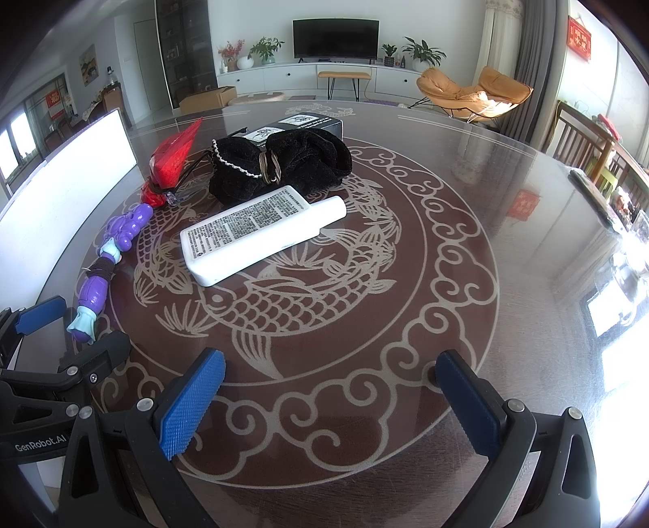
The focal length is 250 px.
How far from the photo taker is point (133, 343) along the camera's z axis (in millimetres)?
113

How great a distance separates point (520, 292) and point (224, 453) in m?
0.197

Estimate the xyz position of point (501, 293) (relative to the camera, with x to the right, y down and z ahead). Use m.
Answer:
(0.113, 0.010, 0.134)

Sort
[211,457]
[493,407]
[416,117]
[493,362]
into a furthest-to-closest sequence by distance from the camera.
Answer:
[416,117] > [493,362] > [211,457] > [493,407]

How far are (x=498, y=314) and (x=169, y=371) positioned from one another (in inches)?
7.47

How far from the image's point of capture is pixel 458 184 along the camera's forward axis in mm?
207

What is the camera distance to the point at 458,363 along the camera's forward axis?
8.9 cm

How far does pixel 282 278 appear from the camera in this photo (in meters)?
0.141

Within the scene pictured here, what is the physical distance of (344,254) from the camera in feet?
0.497

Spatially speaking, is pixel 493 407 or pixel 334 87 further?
pixel 334 87

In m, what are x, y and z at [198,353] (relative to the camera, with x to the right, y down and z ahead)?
(-0.067, 0.039, 0.113)

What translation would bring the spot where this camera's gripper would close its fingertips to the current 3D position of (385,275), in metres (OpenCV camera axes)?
(0.032, -0.038, 0.013)

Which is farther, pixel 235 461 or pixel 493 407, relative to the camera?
pixel 235 461

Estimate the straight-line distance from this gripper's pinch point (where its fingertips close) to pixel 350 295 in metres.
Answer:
0.030

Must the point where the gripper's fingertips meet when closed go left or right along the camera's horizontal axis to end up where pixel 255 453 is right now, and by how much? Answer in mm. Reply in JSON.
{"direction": "left", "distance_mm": 33}

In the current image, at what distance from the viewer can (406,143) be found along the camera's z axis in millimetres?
259

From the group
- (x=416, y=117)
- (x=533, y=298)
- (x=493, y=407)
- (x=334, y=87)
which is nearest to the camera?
(x=493, y=407)

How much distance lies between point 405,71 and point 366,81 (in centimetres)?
41.8

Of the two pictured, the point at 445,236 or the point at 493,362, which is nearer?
the point at 493,362

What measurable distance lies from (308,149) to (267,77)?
2866mm

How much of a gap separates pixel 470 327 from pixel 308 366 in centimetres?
9.0

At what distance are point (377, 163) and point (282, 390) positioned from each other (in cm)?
21.0

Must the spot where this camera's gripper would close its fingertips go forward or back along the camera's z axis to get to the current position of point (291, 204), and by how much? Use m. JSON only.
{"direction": "forward", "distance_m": 0.024}

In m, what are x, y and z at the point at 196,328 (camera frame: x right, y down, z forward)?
(-0.072, 0.028, 0.121)

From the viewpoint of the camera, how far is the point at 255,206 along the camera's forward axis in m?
0.155

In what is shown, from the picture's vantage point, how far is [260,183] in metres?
0.160

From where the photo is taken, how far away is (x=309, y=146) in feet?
0.521
